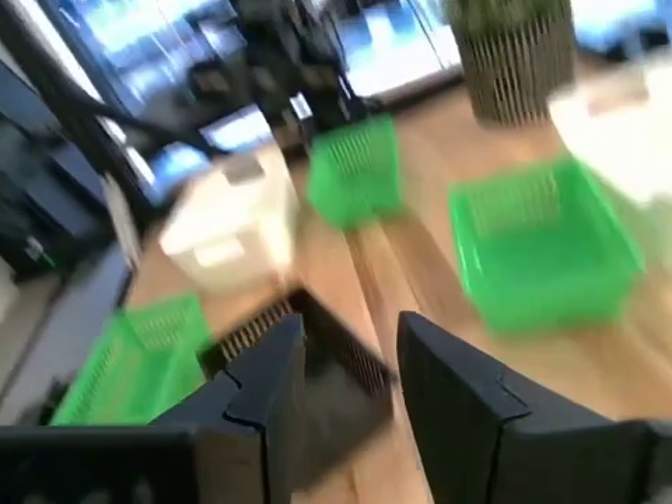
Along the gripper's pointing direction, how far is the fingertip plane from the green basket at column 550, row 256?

Roughly 266 mm.

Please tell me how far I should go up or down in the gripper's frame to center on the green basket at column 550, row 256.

Down: 82 mm.

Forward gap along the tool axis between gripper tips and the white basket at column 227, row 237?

Roughly 355 mm.

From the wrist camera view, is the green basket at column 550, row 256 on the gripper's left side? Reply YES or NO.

NO.

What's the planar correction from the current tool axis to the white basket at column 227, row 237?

Left: 96 mm; down: 95 mm.

